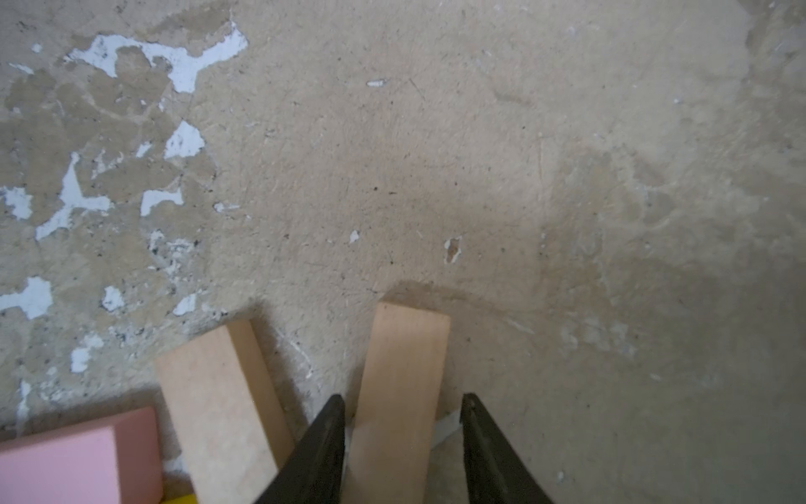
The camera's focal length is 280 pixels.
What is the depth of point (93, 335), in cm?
10.1
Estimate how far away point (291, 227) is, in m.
0.11
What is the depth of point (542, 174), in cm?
11.4
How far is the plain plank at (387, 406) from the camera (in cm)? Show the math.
True size ≈ 2.5 cm
Edge pixels: (357, 401), (436, 414)
Size in the image = √((436 − 357)² + (414 − 401)²) = 80 px
Depth = focal length × true size / size in the image = 280 × 2.5 / 80 = 8.8 cm
